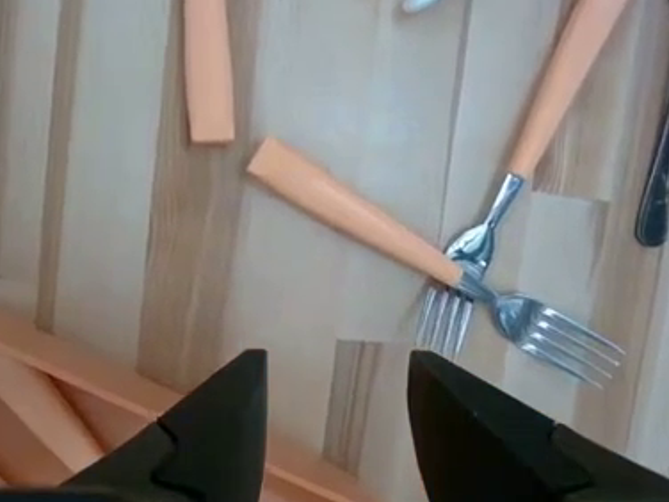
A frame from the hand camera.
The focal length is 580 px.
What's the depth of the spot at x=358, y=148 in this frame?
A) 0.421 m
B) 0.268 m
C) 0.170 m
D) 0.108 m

B)

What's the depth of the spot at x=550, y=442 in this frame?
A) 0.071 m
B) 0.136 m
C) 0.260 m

A)

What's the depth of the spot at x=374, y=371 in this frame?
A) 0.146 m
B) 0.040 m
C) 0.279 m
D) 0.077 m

C)

